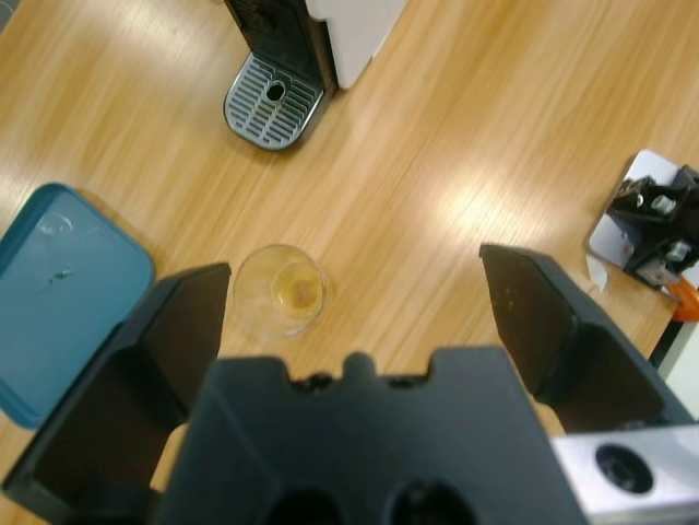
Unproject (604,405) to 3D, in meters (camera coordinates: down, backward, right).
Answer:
(0.026, -0.070, 0.054)

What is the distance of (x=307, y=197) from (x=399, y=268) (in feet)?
0.388

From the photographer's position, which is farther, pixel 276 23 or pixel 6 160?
pixel 6 160

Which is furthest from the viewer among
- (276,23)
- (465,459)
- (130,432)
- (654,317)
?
(654,317)

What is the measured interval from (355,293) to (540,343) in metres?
0.245

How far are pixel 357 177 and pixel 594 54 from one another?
26.5cm

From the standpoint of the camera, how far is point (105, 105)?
34.8cm

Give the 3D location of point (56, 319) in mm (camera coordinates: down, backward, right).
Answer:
(39, -342, -321)

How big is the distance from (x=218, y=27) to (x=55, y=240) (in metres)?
0.287

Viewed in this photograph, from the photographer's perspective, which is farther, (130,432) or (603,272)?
(603,272)

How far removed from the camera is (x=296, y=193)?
33.2 centimetres

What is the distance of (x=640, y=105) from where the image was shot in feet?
1.017

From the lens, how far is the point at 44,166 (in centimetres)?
35.1

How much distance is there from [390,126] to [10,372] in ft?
1.606

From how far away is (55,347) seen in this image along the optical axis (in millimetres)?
341

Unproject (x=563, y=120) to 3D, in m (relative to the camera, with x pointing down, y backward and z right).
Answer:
(-0.159, -0.315, 0.202)

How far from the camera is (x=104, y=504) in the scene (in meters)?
0.054

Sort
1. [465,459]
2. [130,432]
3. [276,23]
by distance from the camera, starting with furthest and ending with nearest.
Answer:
1. [276,23]
2. [130,432]
3. [465,459]

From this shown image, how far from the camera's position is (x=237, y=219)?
0.335 m

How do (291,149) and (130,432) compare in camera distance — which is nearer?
(130,432)

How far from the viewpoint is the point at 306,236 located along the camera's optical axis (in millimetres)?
330

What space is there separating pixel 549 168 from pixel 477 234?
0.094 meters

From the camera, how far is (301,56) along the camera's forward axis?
0.897 feet
